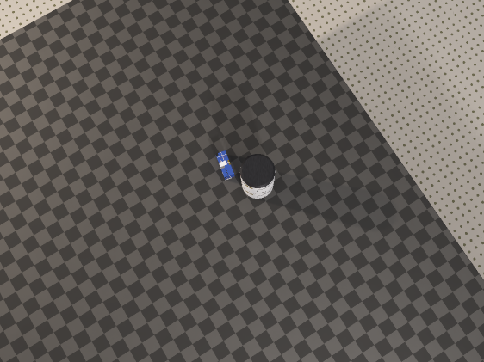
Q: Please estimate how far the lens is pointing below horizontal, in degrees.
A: ~78°
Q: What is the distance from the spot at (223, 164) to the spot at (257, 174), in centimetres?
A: ~12.1 cm
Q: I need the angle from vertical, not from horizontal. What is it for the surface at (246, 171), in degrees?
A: ~88°
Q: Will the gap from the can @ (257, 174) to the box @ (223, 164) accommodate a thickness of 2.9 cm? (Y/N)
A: N
